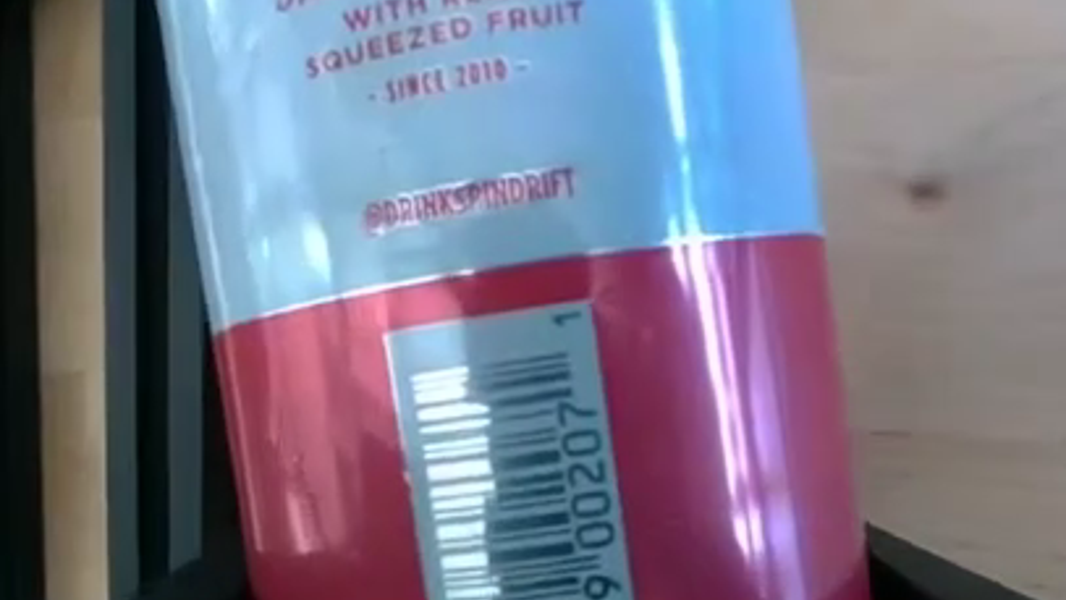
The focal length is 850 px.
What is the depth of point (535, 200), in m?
0.067
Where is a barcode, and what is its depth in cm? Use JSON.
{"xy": [493, 373], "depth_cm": 6.7}
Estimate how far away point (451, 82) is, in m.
0.067
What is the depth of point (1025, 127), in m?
0.105
